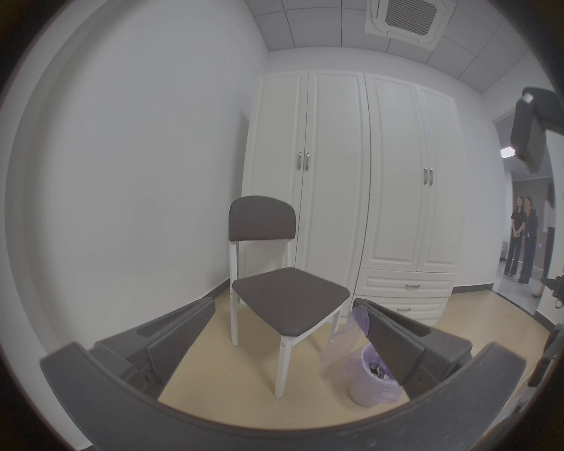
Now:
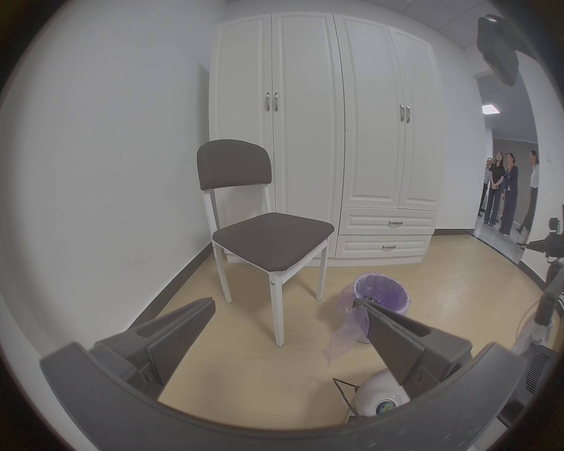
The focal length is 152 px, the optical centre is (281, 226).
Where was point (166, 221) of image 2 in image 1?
[189, 255]
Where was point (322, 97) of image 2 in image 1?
[350, 160]
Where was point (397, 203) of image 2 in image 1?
[416, 266]
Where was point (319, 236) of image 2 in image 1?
[333, 303]
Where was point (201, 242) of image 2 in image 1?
[217, 279]
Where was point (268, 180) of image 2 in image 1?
[291, 236]
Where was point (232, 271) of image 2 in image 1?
[244, 314]
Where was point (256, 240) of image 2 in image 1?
[273, 299]
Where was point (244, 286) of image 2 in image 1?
[252, 332]
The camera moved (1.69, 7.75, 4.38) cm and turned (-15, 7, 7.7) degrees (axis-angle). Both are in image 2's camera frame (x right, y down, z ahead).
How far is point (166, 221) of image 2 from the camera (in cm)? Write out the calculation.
In image 1: (189, 255)
Lens distortion: too large to triangulate
Estimated depth ≈ 76.3 cm
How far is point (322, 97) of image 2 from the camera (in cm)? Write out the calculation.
In image 1: (350, 160)
Lens distortion: too large to triangulate
Estimated depth ≈ 66.4 cm
